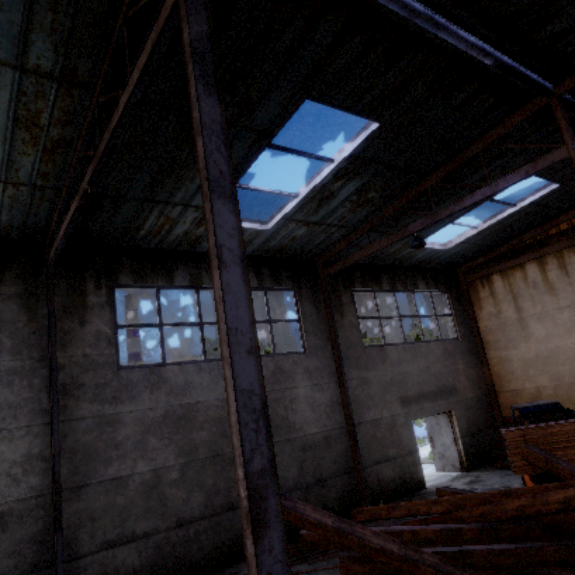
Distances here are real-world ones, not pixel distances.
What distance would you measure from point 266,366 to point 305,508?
660 cm

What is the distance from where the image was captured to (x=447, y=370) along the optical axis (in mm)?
17304

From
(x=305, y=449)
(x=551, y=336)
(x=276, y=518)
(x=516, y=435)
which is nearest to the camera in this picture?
(x=276, y=518)

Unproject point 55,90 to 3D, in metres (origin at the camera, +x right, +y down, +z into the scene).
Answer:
(-3.40, -2.88, 6.65)

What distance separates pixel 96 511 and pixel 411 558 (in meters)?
6.93

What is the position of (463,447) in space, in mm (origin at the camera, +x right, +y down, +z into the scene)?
(6487, 5915, 16490)

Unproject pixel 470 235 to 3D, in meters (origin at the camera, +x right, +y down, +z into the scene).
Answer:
(6.57, -1.86, 16.06)

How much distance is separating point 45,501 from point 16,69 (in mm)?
7769

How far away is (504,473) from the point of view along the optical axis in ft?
49.8

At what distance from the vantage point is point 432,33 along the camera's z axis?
7.13 meters

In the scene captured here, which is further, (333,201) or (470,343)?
(470,343)

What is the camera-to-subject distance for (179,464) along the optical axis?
10590mm

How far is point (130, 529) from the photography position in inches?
379

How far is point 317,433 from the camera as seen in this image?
42.8 ft

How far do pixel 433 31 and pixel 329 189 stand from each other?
459 centimetres

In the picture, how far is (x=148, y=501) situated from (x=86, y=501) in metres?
1.29

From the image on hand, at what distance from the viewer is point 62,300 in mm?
10209

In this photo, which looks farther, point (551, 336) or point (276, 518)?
point (551, 336)

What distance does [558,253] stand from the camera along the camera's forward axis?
1648 centimetres

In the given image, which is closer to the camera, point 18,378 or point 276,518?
point 276,518

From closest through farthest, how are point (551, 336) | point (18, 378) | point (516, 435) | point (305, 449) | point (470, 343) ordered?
1. point (18, 378)
2. point (516, 435)
3. point (305, 449)
4. point (551, 336)
5. point (470, 343)

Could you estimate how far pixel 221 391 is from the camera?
462 inches

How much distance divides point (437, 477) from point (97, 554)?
1224cm
